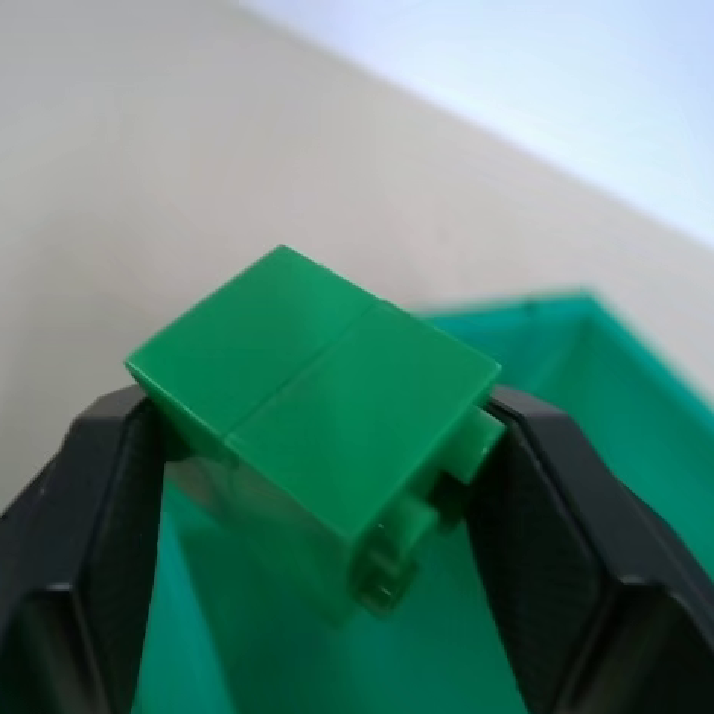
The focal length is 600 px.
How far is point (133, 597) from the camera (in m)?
0.07
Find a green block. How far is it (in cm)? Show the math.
Pixel: (323, 407)
Endpoints: (157, 335), (427, 499)
Span in pixels = √((427 - 157)² + (499 - 335)²) = 316 px
Real span ≈ 4.4 cm
Distance = focal length × real span / span in pixels = 600 × 4.4 / 316 = 8.4 cm
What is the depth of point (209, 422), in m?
0.08
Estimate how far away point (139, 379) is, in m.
0.09
